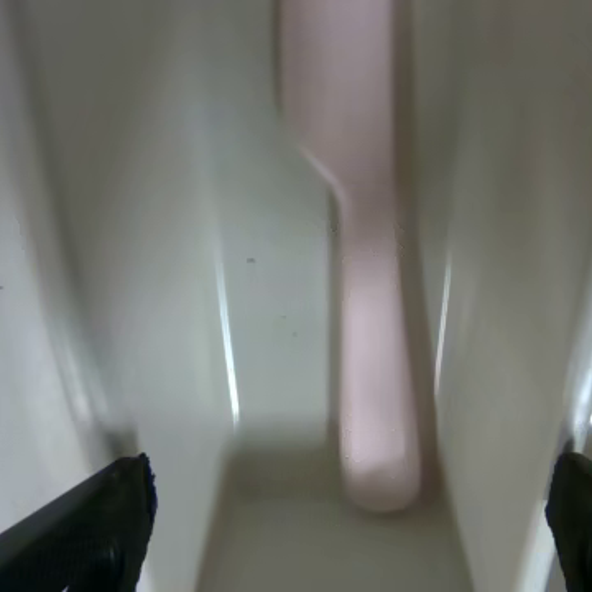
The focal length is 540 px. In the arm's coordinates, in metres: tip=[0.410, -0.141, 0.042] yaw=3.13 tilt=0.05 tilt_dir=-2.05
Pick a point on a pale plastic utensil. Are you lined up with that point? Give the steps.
Pale plastic utensil: pixel (336, 32)
Going straight down, the gripper lands at: (347, 352)
Gap right in the picture ≈ -0.003 m
Gap up in the picture ≈ 0.075 m
Picture right, in the arm's axes = (cos(yaw), sin(yaw)) = (cos(3.13), sin(3.13)) = (-1.000, 0.012)
Picture up, in the arm's axes = (-sin(yaw), cos(yaw)) = (-0.012, -1.000)
Move = gap right × picture right + gap up × picture up = -0.003 × (-1.000, 0.012) + 0.075 × (-0.012, -1.000) = (0.002, -0.075) m
New position = tip + move = (0.410, -0.141) + (0.002, -0.075) = (0.412, -0.216) m
Distance to move = √(0.002² + (-0.075)²) = 0.075 m
Lined up (within 0.02 m)? 0.075 ≥ 0.02, so no
